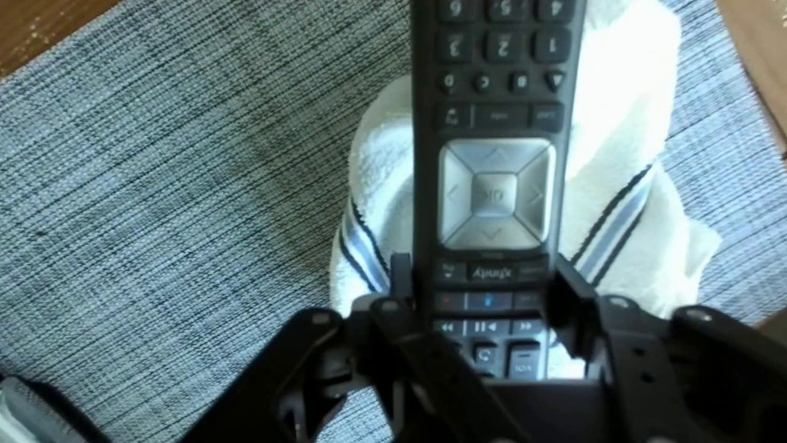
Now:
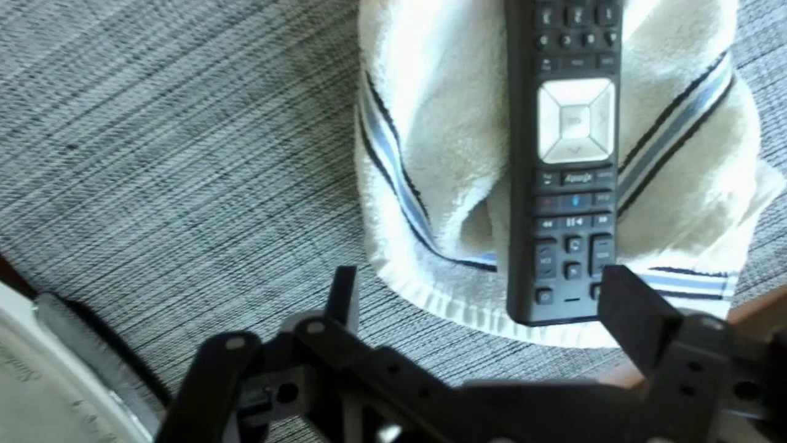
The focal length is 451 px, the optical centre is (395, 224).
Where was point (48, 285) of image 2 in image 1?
[13, 367]
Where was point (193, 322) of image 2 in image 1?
[159, 398]
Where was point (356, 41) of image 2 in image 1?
[315, 128]
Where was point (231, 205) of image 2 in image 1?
[196, 282]
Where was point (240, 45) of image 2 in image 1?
[204, 134]
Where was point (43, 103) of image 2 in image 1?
[14, 194]
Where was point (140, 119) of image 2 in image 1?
[108, 204]
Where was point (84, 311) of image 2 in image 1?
[49, 392]
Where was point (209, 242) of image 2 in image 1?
[175, 318]
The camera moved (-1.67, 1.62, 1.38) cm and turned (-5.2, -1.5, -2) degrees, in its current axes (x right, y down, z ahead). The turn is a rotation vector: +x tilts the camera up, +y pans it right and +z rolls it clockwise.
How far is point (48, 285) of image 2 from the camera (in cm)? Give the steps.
Same point in image 1: (13, 367)
Lens distortion: small
With the camera's turn undone = (13, 367) rotated by (5.2, 1.5, 2) degrees = (37, 308)
Shift in y = 308 − 285 = 23 px
Pixels from centre = 308 − 224 = 84 px
Depth = (focal length × move down − pixels from centre × move ahead) ÷ shift = (451 × 1.62 − 84 × 1.38) ÷ 23 = (730.62 − 115.92) ÷ 23 = 614.7 ÷ 23 = 26.7 cm
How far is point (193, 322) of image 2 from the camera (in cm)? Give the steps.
Same point in image 1: (159, 398)
Lens distortion: small
With the camera's turn undone = (159, 398) rotated by (5.2, 1.5, 2) degrees = (175, 343)
Shift in y = 343 − 322 = 21 px
Pixels from centre = 343 − 224 = 119 px
Depth = (focal length × move down − pixels from centre × move ahead) ÷ shift = (451 × 1.62 − 119 × 1.38) ÷ 21 = (730.62 − 164.22) ÷ 21 = 566.4 ÷ 21 = 27.0 cm
